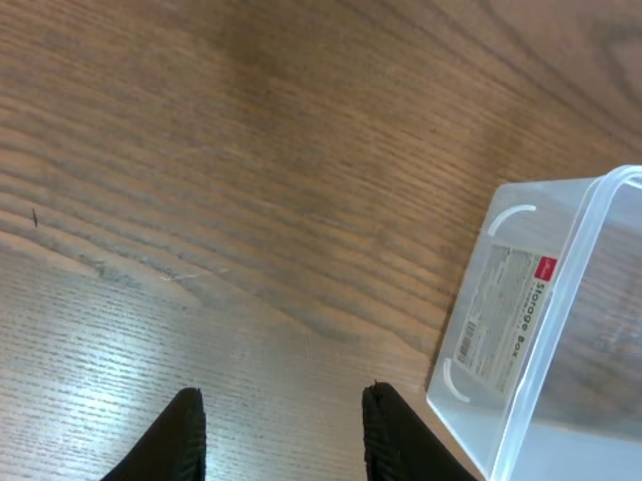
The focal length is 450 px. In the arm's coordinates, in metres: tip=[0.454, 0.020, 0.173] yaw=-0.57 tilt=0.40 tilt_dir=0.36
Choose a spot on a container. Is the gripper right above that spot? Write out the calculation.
Container: at (586, 385)
Going straight down, the gripper lands at: (230, 264)
Offset right in the image ~ 0.272 m
Offset up in the image ~ -0.104 m
Image right, in the arm's axes = (cos(yaw), sin(yaw)) = (cos(-0.57), sin(-0.57)) = (0.842, -0.540)
Image up, in the arm's axes = (-sin(yaw), cos(yaw)) = (0.540, 0.842)
Move = offset right * image right + offset up * image up = 0.272 * (0.842, -0.540) + (-0.104) * (0.540, 0.842) = (0.173, -0.234) m
Target = tip + move = (0.454, 0.020) + (0.173, -0.234) = (0.627, -0.214) m
Distance to move = sqrt(0.173**2 + (-0.234)**2) = 0.291 m
Lined up (within 0.02 m)? 0.291 >= 0.02, so no
